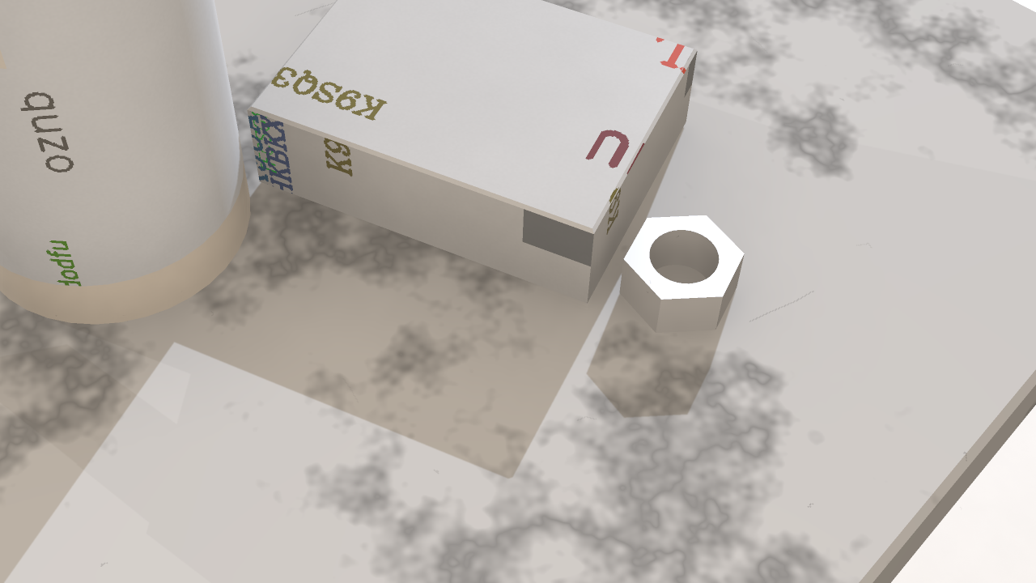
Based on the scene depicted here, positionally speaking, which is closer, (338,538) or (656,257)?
(338,538)

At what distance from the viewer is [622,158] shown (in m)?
0.355

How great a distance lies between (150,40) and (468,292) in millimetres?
104

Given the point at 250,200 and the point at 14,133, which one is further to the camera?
the point at 250,200

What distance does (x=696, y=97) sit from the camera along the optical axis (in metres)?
0.408

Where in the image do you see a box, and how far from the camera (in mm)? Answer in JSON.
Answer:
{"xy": [478, 128], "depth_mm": 360}

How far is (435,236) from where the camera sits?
1.208ft

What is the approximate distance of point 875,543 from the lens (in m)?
0.323

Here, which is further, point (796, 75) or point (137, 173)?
point (796, 75)

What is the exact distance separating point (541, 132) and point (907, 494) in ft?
0.399

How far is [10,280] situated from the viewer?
350 mm

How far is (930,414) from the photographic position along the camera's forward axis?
0.344 meters

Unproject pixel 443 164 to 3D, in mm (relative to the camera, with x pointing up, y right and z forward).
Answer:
(31, -18, 352)

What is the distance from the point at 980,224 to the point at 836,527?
10.3cm

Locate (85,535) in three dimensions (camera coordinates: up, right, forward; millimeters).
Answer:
(-53, -95, 320)

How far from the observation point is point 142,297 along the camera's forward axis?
1.152 feet

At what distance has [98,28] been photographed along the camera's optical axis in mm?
288

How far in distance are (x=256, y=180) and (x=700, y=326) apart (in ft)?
0.404
